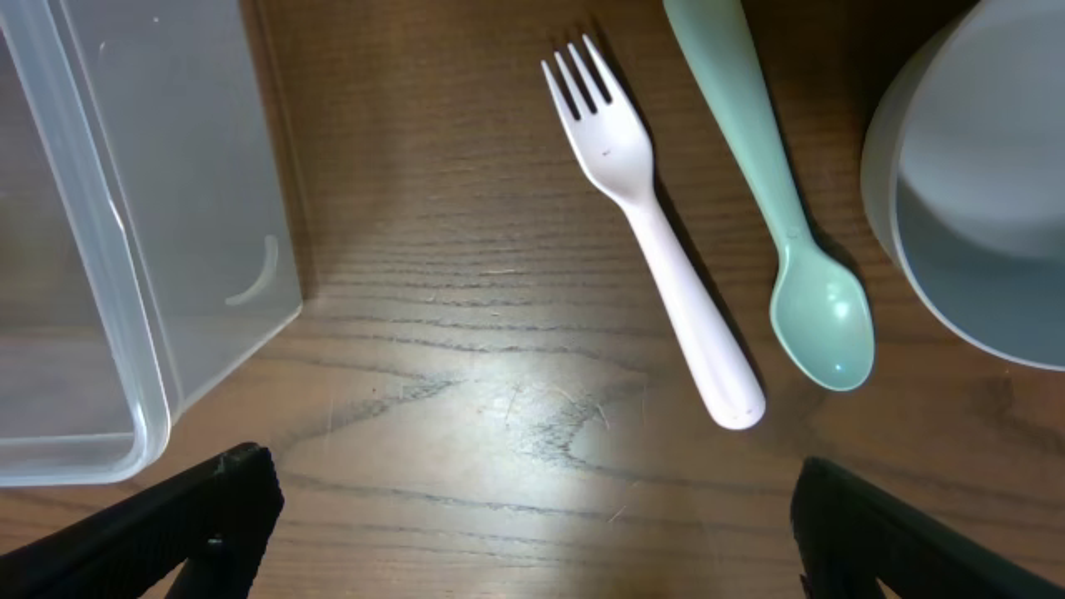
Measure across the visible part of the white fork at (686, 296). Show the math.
Physical span ~ 14.0 cm
Edges: (591, 105), (751, 425)
Span in the image = sqrt((751 - 591)**2 + (425 - 105)**2) = 358 px
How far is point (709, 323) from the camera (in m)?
0.21
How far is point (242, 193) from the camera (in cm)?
20.1
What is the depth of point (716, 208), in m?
0.20
